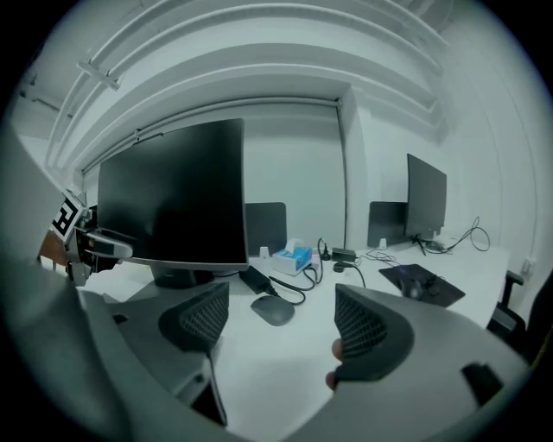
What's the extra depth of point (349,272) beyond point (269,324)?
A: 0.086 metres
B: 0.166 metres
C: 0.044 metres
B
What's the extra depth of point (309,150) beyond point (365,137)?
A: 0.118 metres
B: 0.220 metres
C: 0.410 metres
B
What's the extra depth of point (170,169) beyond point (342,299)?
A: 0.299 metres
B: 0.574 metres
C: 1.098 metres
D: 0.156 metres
D
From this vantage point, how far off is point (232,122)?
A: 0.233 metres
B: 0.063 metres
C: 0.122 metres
A
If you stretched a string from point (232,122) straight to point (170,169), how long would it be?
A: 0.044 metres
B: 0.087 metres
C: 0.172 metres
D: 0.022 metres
C
